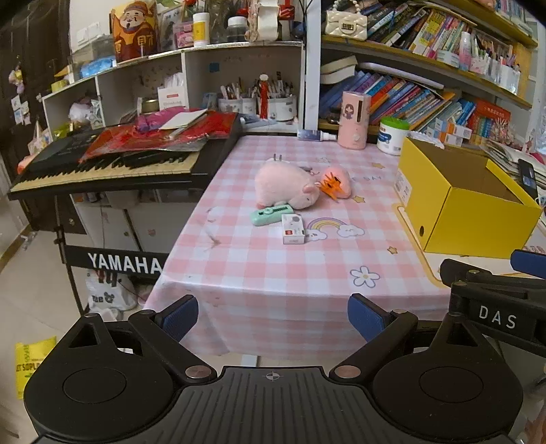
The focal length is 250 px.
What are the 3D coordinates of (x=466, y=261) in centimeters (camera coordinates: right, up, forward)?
(32.0, -4.2, 33.7)

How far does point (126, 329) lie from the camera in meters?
0.080

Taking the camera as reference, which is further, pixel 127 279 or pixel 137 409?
pixel 127 279

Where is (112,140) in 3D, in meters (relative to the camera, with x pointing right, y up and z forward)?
(-0.496, 0.293, 0.630)

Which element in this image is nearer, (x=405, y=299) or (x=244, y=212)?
(x=405, y=299)

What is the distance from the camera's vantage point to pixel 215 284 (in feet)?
1.024

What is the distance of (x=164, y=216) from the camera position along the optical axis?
1.107m

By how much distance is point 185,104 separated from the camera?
0.785 meters

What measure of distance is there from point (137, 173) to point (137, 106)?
2.173 feet

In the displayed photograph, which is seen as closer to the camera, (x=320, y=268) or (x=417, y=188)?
(x=320, y=268)

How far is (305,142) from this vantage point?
0.721m

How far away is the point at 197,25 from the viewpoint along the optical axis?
0.594m

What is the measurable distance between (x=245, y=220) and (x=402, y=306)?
27.4 cm

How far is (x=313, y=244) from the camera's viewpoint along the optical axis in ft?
1.221

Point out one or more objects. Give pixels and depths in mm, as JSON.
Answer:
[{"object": "white tub", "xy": [392, 135], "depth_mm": 643}, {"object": "pink dispenser", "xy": [353, 120], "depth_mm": 639}, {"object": "black keyboard", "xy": [113, 161], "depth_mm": 601}, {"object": "pink plush pig", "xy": [285, 186], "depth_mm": 404}, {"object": "open yellow cardboard box", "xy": [468, 205], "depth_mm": 290}, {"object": "pink checked tablecloth", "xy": [259, 273], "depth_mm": 328}]

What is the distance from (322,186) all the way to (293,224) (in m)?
0.115

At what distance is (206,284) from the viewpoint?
31.1cm

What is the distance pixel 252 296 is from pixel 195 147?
39.2 centimetres
